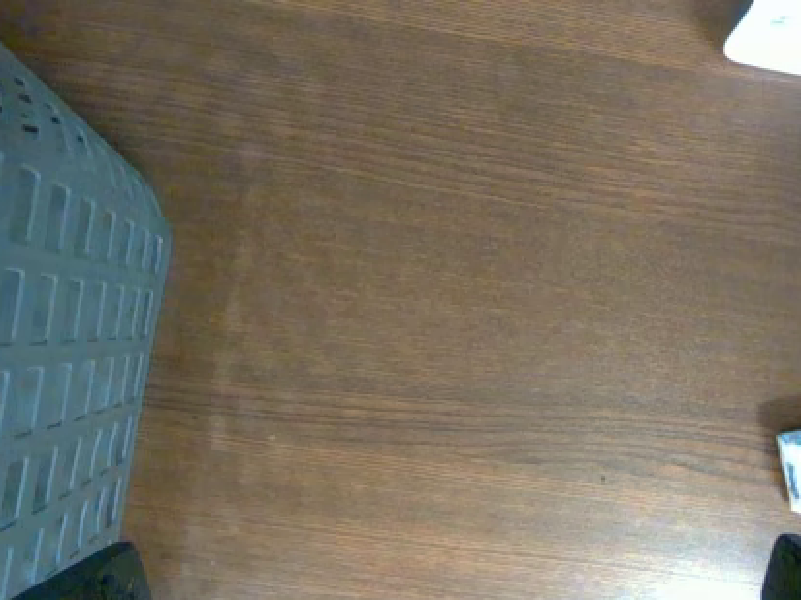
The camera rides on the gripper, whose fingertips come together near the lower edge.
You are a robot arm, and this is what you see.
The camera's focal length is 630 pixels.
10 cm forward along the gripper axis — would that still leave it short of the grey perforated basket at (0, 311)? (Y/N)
Y

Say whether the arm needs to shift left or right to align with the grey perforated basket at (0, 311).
Left, judging by the image.

